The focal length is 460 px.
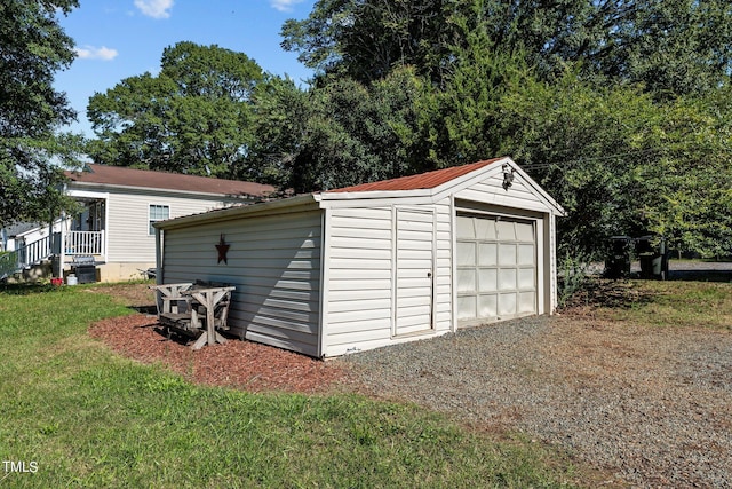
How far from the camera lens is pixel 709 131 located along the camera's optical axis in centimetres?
1013

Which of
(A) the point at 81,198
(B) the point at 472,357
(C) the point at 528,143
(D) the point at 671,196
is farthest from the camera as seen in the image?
(A) the point at 81,198

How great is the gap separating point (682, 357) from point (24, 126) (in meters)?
17.8

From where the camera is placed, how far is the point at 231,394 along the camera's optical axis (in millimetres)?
4184

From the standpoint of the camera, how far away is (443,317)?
7129 millimetres

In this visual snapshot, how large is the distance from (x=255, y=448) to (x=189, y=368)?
251 cm

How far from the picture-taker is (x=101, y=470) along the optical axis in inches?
110

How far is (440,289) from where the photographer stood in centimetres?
711

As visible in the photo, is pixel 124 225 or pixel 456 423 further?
pixel 124 225

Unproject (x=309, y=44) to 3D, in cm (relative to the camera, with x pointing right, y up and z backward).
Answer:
(-257, 909, -2070)

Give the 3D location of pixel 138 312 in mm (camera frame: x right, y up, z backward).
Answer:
(-4843, -1440, -9727)

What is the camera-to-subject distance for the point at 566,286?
10.6 metres

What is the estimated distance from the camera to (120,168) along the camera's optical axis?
20422 millimetres

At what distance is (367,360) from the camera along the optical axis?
18.5 feet

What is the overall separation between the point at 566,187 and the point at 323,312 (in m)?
8.02

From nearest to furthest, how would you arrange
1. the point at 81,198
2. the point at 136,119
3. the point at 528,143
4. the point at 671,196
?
the point at 671,196 < the point at 528,143 < the point at 81,198 < the point at 136,119

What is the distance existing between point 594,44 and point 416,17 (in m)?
7.05

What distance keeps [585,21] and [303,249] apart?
15510 millimetres

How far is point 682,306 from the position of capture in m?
10.4

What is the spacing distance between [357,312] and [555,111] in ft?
27.9

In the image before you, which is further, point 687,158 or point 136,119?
point 136,119

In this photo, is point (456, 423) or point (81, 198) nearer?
point (456, 423)

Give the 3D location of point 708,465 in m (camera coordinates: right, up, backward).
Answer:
(2.20, -1.42, -2.92)
